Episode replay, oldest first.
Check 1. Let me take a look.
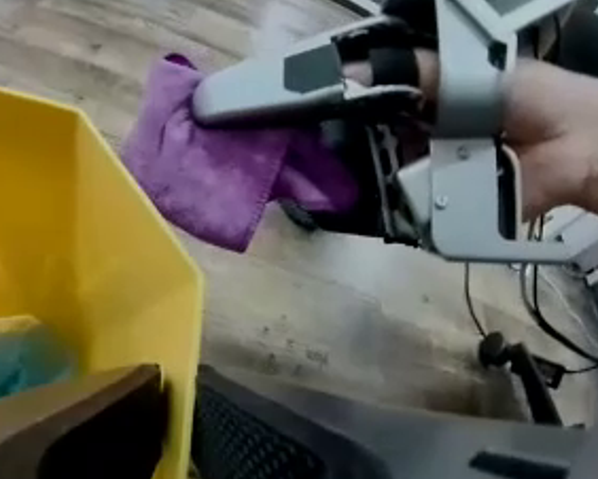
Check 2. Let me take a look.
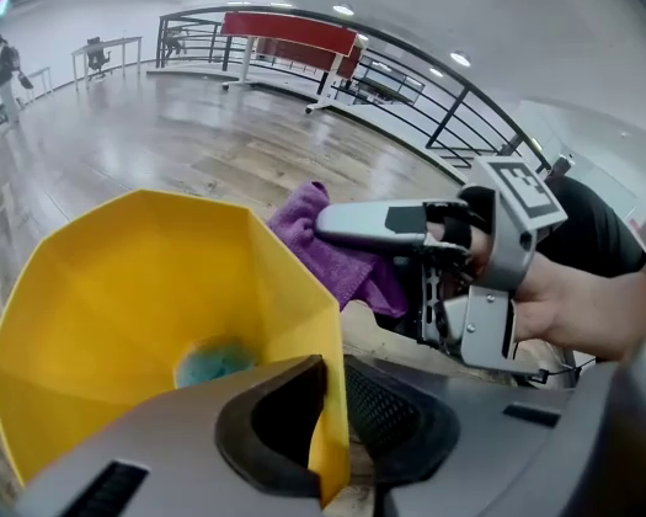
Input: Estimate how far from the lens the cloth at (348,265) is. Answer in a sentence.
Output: The distance from the camera to the cloth at (348,265) comes out to 13.4 centimetres.
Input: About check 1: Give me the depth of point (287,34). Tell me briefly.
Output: In camera coordinates, point (287,34) has a depth of 111.8 centimetres.
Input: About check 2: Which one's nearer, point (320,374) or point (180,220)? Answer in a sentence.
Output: Checking point (320,374) against point (180,220), the one with less depth is point (320,374).
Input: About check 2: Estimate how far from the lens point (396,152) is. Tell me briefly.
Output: The camera sees point (396,152) at a depth of 159.6 centimetres.
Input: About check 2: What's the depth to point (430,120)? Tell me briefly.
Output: Judging by eye, point (430,120) is 169.9 centimetres from the camera.
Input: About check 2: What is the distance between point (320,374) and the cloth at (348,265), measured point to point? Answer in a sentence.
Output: As the crow flies, point (320,374) to the cloth at (348,265) is 7.6 centimetres.
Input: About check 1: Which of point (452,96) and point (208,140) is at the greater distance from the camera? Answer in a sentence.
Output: As for point (452,96) and point (208,140), the farther away is point (208,140).
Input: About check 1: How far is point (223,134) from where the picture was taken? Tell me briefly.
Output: The depth of point (223,134) is 15.9 centimetres.
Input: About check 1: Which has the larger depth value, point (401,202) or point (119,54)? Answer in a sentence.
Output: Out of point (401,202) and point (119,54), the one further from the camera is point (119,54).
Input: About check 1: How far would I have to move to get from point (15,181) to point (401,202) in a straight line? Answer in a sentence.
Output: Measured point to point, point (15,181) and point (401,202) are 21.5 centimetres apart.
